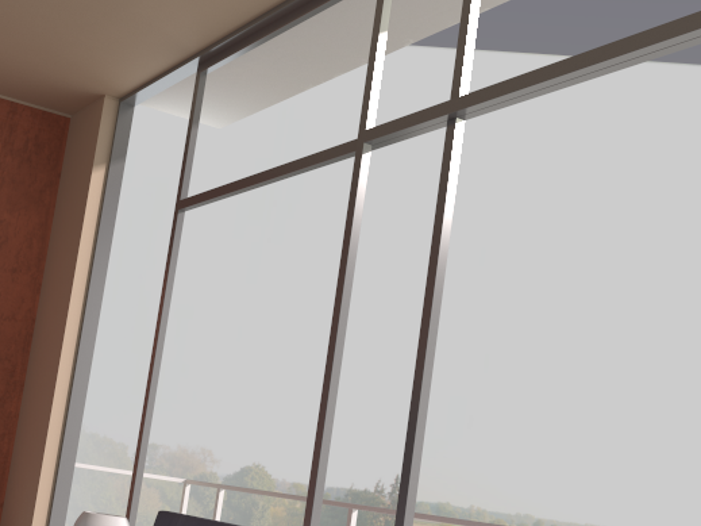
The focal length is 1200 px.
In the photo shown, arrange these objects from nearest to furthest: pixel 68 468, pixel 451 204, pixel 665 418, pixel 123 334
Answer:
pixel 451 204 → pixel 68 468 → pixel 665 418 → pixel 123 334

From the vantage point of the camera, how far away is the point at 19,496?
658 centimetres

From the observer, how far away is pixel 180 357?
23853mm

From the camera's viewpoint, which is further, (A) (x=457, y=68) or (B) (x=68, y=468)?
(B) (x=68, y=468)

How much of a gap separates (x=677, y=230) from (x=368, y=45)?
61.3ft

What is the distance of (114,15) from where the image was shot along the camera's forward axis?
5608 millimetres

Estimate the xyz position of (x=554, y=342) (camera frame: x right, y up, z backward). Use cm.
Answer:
(385, -153, -2307)

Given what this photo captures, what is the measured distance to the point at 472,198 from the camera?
78.3 feet

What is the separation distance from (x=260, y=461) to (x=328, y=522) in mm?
1789

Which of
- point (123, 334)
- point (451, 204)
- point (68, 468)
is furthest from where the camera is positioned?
point (123, 334)

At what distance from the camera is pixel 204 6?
5373 mm

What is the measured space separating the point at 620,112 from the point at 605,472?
22.8 feet

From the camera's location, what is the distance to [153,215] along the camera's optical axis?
24552mm

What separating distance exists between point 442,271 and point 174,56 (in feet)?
8.68

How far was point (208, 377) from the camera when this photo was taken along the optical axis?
23.7 metres

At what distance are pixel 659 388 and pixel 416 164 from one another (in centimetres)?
634

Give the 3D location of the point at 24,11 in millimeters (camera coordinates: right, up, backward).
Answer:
(-1555, 1200, -5694)

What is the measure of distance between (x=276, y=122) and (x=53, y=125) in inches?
693

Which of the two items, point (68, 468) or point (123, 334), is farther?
point (123, 334)

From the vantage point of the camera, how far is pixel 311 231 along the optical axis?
24.1m

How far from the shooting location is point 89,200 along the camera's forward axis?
6668 millimetres

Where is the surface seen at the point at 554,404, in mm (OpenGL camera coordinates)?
(3827, -2683, -22823)

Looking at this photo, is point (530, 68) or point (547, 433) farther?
point (530, 68)
